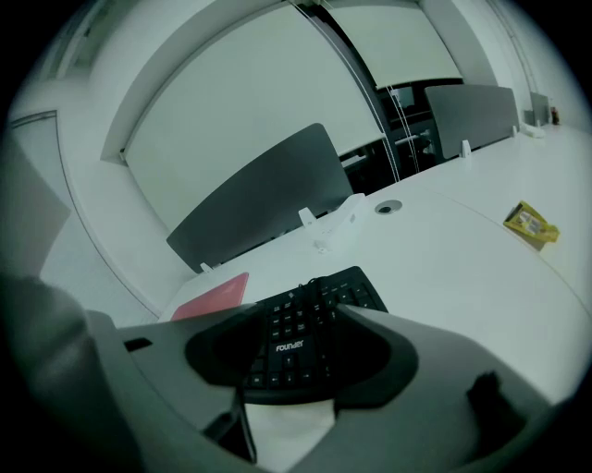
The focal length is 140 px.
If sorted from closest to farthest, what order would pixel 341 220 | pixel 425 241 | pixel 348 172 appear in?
pixel 425 241, pixel 341 220, pixel 348 172

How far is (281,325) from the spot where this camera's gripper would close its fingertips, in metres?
0.090

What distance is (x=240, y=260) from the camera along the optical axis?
1.673 ft

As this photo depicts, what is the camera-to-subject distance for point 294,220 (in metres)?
0.444

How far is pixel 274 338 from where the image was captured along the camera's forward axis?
0.156 meters

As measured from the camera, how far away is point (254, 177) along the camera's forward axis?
374mm

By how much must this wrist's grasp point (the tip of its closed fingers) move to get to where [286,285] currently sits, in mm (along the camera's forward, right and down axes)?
(165, -17, 46)

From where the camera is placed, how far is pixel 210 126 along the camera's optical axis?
44.4 cm

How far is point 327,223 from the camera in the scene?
1.081 ft

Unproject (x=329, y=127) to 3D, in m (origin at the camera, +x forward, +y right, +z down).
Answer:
(0.446, 0.119, -0.415)

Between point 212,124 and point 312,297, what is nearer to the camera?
point 312,297

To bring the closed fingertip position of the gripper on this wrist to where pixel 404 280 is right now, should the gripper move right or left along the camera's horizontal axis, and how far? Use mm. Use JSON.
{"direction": "right", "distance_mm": 148}

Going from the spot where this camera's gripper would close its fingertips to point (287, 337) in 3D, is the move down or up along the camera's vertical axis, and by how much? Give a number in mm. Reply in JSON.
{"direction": "down", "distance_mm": 71}

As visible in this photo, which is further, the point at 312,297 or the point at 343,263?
the point at 343,263

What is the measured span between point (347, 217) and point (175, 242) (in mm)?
712

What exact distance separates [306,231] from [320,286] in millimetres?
248

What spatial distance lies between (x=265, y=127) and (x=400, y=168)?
0.640 metres

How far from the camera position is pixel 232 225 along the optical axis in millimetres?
464

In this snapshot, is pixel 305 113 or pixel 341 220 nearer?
pixel 341 220

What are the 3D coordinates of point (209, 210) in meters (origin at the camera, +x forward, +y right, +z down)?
(0.433, -0.307, -0.093)

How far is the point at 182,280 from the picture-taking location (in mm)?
730

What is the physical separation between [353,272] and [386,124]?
70.0 centimetres

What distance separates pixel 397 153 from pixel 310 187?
0.529 metres

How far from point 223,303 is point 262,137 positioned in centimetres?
59.1

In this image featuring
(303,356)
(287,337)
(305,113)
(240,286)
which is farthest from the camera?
(305,113)

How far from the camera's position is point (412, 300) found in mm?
131

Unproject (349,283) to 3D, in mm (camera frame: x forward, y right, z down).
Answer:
(171, 66, 60)
